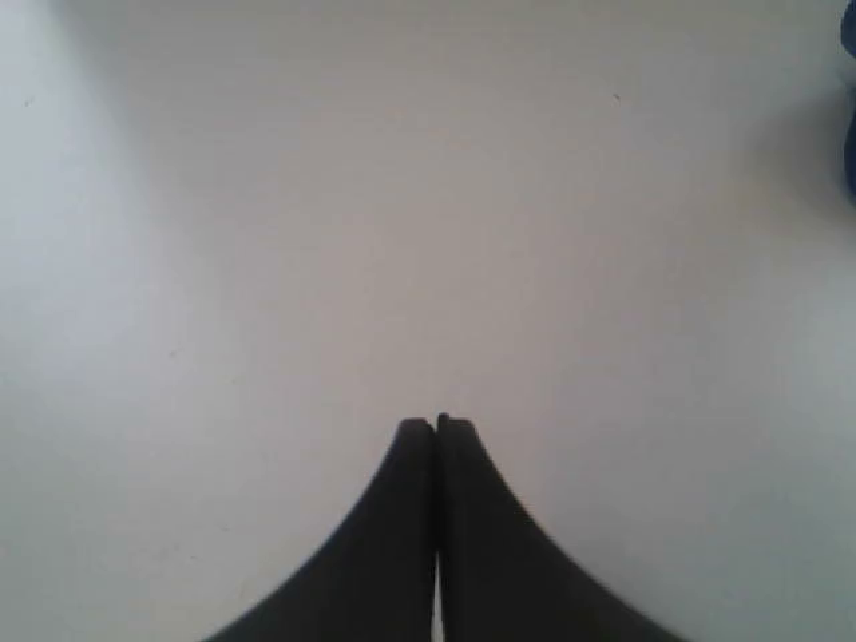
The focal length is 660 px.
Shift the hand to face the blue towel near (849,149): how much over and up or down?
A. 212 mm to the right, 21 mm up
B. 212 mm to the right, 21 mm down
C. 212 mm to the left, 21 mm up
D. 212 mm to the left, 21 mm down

A.

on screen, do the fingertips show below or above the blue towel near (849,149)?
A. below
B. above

A.

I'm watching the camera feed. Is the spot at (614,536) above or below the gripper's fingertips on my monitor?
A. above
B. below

B.

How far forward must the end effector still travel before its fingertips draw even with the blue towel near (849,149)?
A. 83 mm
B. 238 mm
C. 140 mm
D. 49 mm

B.

